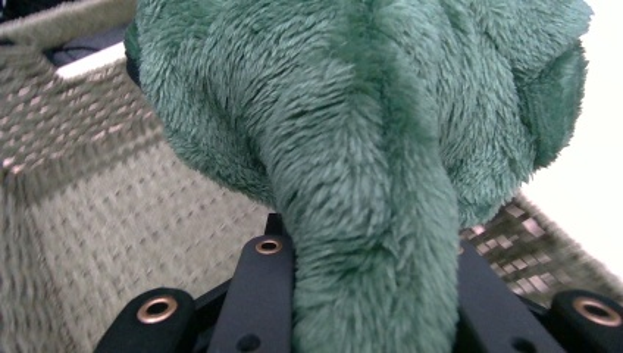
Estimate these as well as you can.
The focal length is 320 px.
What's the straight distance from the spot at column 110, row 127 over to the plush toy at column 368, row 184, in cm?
About 31.1 cm.

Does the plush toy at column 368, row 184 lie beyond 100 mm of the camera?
no

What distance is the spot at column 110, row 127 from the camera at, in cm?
Approximately 29.7 cm.

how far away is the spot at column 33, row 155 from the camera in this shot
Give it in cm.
Roughly 27.1 cm from the viewpoint.

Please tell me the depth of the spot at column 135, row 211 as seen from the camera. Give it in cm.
The camera is 26.8 cm from the spot at column 135, row 211.

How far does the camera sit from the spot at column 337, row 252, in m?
Around 0.063 m.

